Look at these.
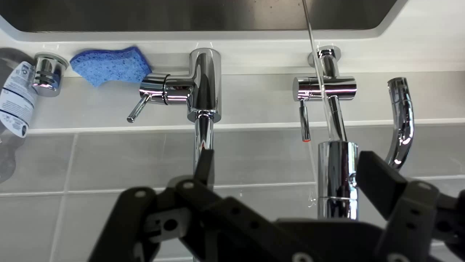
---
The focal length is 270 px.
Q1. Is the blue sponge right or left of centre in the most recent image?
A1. Left.

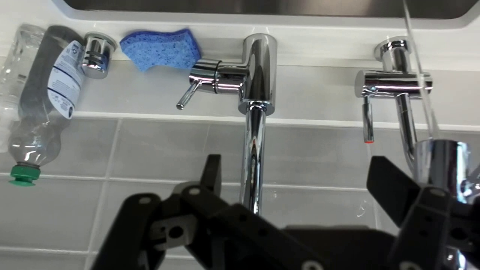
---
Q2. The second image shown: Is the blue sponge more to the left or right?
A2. Left.

